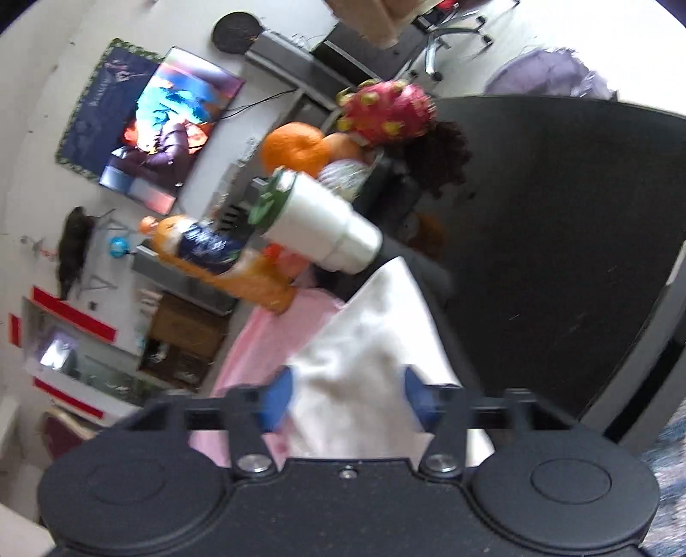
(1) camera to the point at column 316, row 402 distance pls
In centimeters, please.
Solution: 28.8 centimeters.
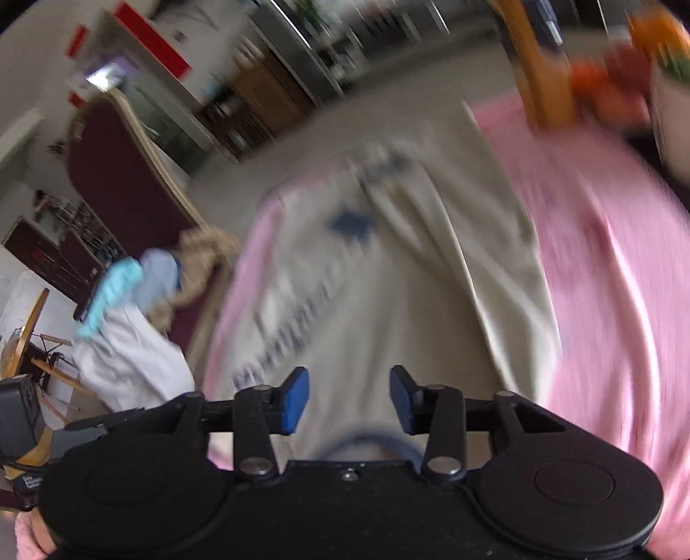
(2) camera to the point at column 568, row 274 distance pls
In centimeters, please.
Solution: 25.5 centimeters.
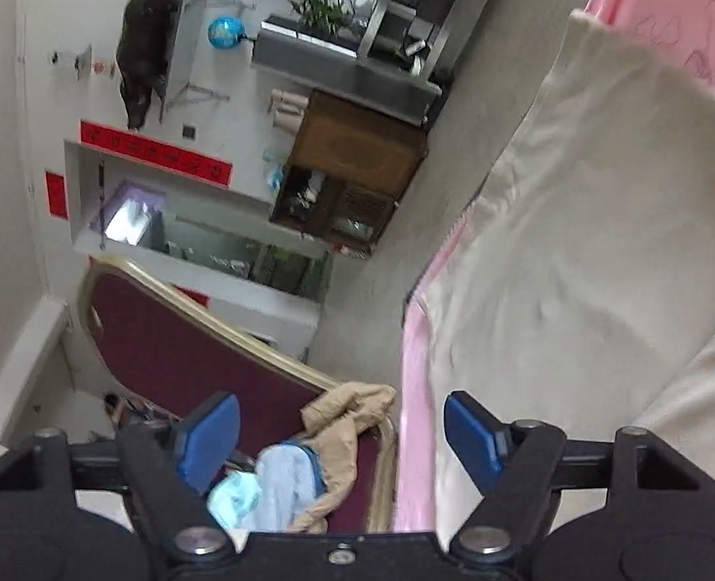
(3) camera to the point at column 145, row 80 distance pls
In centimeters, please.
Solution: 218.9 centimeters.
